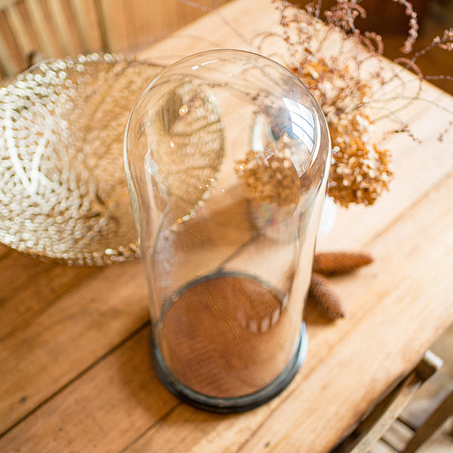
Where along the depth axis is point <314, 125>, counting from the camera in mm?
=> About 751 mm.
Quick sanity check: point <184, 180> more than 2000 mm out from the camera? Yes or no?
=> No.
Quick one: the glass display dome nearer the lens than point <146, 103>? Yes or no?
=> No.
Could you estimate how far point <274, 371> is from the camera in mm?
=> About 881 mm.
How far is point <146, 103> away from the glass display dome at <227, 222> in mm?
=> About 202 mm.
how far away is point <314, 125> from point <184, 180>
(Unit: mm)
=> About 161 mm.
